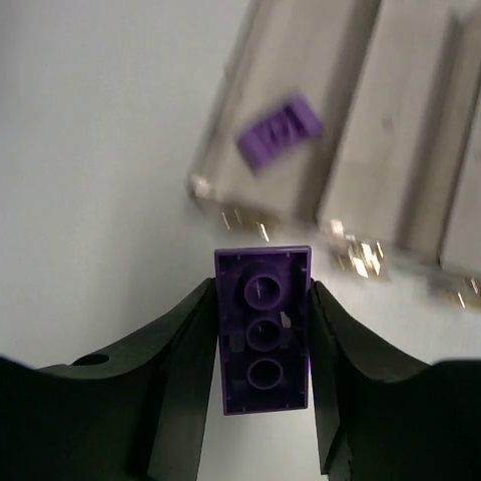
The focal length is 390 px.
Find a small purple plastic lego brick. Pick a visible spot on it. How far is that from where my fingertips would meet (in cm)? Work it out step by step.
Where the fingertips would meet: at (265, 290), depth ≈ 14.9 cm
Small purple plastic lego brick: at (294, 124), depth ≈ 28.6 cm
Forward = object depth − fingertip depth = 28.6 − 14.9 = 13.7 cm
Right of the fingertips ≈ 1.5 cm
Down from the fingertips ≈ -10.5 cm
Total distance = √(forward² + right² + down²) = √(13.7² + 1.5² + (-10.5)²) = 17.3 cm
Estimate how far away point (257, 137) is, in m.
0.283
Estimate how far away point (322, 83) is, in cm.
31.6
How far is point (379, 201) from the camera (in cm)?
30.6
